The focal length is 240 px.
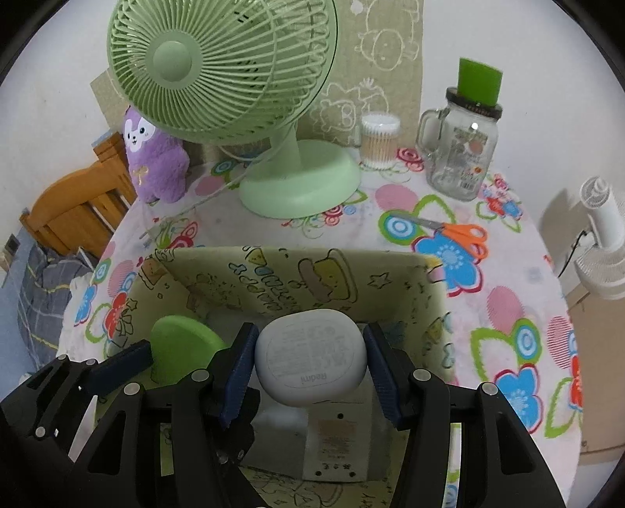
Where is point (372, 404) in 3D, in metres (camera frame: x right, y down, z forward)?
(0.043, 0.095, 0.144)

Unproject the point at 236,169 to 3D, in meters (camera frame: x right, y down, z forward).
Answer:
(-0.128, -0.169, 0.376)

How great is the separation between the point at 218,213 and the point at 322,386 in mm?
288

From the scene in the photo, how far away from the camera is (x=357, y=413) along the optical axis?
0.139m

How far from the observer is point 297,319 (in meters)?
0.111

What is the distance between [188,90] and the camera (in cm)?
12.4

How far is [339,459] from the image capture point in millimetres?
122

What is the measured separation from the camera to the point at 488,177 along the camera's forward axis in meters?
0.301

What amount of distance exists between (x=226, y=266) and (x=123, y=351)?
0.089m

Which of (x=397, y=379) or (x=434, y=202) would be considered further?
(x=434, y=202)

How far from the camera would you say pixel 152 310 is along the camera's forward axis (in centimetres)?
14.8

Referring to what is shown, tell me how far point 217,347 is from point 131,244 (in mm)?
333

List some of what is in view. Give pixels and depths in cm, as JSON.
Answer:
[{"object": "box", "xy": [391, 270], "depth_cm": 12.9}]

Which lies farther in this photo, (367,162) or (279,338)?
(367,162)

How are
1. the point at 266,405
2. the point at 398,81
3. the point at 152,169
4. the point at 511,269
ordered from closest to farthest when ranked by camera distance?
the point at 266,405 → the point at 511,269 → the point at 398,81 → the point at 152,169

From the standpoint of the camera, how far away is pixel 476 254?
226mm

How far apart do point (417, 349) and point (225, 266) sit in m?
0.125

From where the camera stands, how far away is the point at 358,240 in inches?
10.09
